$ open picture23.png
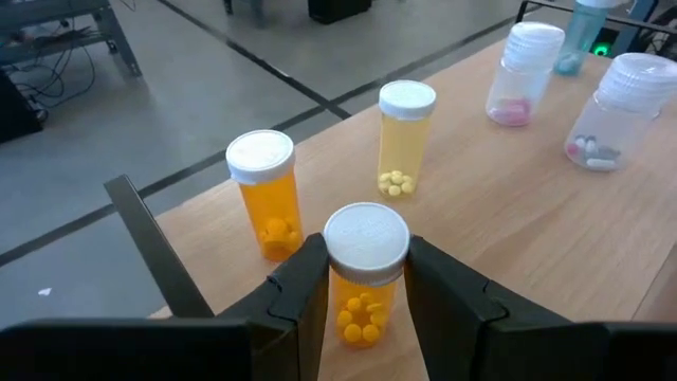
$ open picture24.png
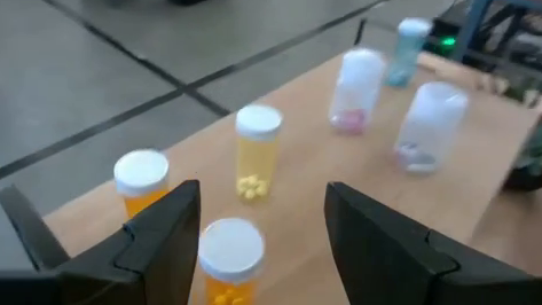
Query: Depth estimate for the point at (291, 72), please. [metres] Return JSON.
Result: {"answer_m": 2.470}
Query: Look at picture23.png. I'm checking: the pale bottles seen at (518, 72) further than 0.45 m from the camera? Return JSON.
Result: {"answer": false}
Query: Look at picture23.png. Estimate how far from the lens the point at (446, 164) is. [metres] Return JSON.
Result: {"answer_m": 0.216}
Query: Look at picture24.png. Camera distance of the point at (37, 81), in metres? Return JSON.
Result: {"answer_m": 2.104}
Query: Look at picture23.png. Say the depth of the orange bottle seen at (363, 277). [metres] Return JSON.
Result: {"answer_m": 0.096}
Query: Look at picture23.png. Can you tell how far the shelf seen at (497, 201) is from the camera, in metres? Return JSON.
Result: {"answer_m": 0.194}
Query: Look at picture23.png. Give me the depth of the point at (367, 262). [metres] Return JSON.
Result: {"answer_m": 0.095}
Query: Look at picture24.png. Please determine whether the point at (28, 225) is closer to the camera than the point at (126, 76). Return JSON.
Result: {"answer": true}
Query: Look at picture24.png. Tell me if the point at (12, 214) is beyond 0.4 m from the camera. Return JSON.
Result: {"answer": false}
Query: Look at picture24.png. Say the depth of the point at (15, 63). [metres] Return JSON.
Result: {"answer_m": 2.238}
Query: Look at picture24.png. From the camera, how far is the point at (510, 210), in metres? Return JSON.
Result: {"answer_m": 0.483}
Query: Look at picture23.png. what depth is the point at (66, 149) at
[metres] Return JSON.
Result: {"answer_m": 1.866}
